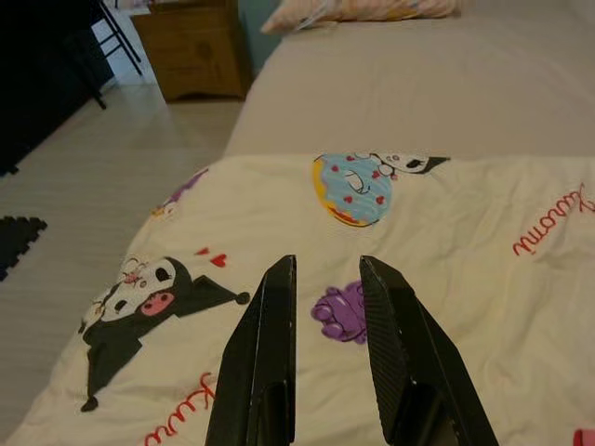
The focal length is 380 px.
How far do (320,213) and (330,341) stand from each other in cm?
19.9

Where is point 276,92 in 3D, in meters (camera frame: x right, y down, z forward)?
(-0.050, -0.293, 0.878)

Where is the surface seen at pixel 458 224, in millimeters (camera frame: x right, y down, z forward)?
(220, 7, 523)

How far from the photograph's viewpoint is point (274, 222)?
560 millimetres

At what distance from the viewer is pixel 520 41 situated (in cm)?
94.0

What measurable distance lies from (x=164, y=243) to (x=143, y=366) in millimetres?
189

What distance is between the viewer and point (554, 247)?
482 mm

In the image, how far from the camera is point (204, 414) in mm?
401

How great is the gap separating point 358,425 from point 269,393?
31.3 cm

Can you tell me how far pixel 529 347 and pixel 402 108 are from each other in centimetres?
53.2

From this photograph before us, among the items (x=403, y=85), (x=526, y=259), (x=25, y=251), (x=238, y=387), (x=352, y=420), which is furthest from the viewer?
(x=25, y=251)

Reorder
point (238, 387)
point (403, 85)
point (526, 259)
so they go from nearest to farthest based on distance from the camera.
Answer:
point (238, 387)
point (526, 259)
point (403, 85)

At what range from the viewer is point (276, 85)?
2.936ft

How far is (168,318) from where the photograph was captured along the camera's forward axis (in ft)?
1.57

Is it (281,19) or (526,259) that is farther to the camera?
(281,19)

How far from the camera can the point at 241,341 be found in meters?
0.08

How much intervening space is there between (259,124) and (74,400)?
573mm

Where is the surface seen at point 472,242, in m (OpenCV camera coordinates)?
(0.233, 0.030, 0.510)

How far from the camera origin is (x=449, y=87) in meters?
0.83

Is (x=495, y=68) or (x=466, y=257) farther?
(x=495, y=68)

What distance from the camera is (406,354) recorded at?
7.5 cm

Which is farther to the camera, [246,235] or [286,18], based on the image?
[286,18]

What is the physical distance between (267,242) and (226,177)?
0.16m
